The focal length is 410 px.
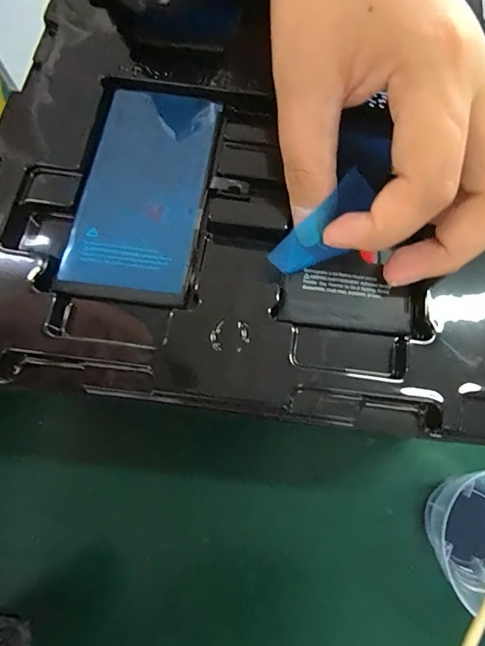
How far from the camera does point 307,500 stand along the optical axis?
0.235m

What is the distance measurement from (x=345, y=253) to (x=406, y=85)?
65 millimetres

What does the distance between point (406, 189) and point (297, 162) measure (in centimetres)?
4.2

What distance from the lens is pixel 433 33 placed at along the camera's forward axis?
104mm

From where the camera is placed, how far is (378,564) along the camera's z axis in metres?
0.237

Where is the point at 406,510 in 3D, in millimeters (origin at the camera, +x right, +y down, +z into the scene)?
(94, 105, 238)

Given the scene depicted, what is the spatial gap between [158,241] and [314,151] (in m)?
0.070

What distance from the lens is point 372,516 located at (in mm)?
241

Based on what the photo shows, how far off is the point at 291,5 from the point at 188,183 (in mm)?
75

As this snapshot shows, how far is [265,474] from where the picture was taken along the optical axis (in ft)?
0.787

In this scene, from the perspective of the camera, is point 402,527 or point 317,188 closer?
point 317,188

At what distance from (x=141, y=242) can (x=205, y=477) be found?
0.141 meters

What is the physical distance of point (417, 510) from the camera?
23.7 cm

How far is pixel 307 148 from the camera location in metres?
0.138

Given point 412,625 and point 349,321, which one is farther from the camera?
point 412,625

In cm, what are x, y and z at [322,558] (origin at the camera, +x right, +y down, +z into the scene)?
(4.5, 12.8, 23.7)

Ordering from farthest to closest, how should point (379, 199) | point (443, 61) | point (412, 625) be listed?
1. point (412, 625)
2. point (379, 199)
3. point (443, 61)

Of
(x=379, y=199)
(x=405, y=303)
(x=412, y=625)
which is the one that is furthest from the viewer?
(x=412, y=625)

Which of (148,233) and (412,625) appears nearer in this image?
(148,233)

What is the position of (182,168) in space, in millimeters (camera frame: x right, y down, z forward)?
(-25, -67, 173)

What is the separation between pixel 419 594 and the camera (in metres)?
0.227

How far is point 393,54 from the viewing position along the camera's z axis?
0.366ft

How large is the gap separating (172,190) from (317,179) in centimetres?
6.2
